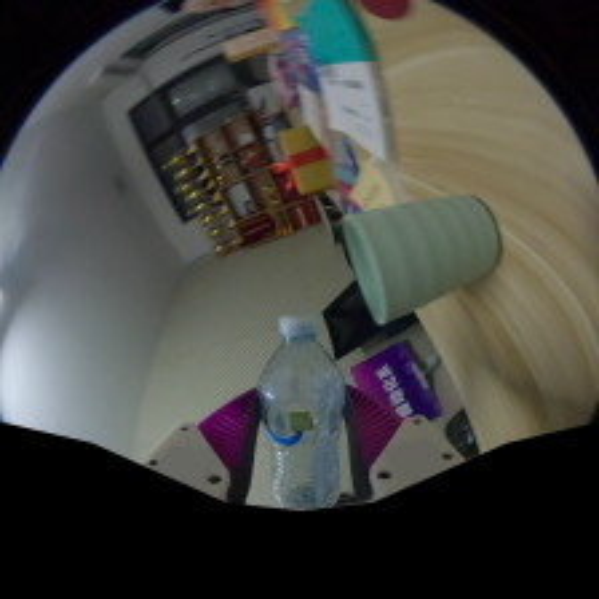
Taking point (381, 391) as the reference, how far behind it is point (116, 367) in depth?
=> 0.41 m
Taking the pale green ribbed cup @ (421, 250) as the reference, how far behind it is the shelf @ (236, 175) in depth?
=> 2.56 m
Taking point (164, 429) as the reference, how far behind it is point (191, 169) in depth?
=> 0.95 m
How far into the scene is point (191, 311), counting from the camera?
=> 2.68 m
